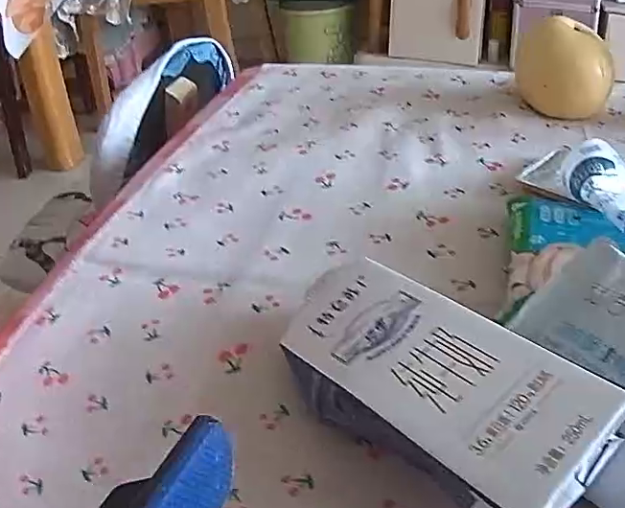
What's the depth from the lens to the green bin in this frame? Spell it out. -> One hundred fifty-seven centimetres.
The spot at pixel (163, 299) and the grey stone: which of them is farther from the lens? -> No grey stone in this image.
